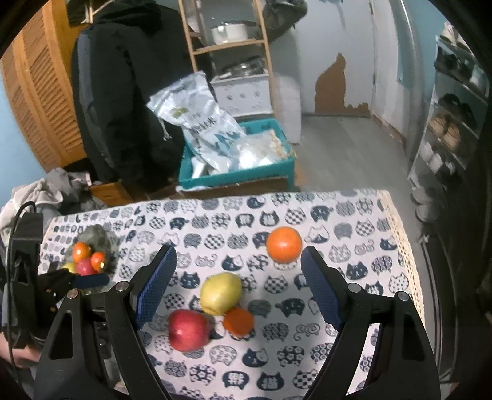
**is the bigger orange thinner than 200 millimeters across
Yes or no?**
Yes

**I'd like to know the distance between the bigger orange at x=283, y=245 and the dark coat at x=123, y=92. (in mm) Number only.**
649

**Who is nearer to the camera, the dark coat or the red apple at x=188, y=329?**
red apple

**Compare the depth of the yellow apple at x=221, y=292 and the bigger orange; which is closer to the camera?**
yellow apple

